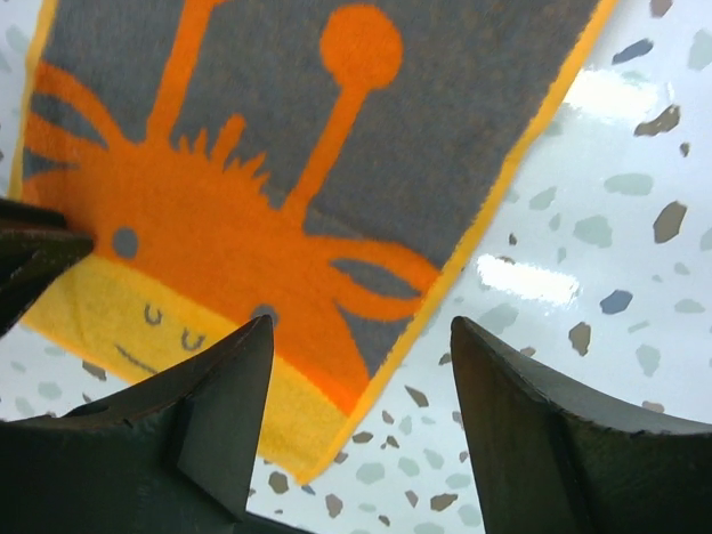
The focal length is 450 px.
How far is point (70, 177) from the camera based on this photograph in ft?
0.850

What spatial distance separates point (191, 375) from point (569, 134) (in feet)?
0.643

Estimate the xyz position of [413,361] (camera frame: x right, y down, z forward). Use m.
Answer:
(0.033, 0.055, 0.259)

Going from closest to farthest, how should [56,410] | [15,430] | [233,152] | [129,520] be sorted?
[15,430]
[129,520]
[233,152]
[56,410]

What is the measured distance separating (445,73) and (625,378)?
0.609ft

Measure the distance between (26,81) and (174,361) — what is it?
17.9 centimetres

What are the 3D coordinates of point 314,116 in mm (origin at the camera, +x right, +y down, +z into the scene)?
(-21, -75, 225)

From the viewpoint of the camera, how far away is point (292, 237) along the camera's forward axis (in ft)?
0.801

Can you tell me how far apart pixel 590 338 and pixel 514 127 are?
11.8cm

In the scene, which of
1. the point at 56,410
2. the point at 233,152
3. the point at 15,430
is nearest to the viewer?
the point at 15,430

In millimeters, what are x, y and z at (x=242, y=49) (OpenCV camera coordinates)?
(-56, -107, 222)

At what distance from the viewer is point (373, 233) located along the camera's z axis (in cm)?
23.8

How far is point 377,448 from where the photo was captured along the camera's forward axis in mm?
282

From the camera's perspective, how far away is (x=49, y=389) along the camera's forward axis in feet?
1.049

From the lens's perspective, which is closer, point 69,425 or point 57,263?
point 69,425

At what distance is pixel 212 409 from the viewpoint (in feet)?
0.299

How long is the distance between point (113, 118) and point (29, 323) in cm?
16.0

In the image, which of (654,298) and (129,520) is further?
(654,298)

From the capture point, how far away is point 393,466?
0.284m

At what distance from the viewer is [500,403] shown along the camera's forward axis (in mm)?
97

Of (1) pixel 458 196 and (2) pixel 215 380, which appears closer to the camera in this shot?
(2) pixel 215 380

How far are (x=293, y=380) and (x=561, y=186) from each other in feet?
0.609

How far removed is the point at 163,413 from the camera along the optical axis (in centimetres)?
7.1
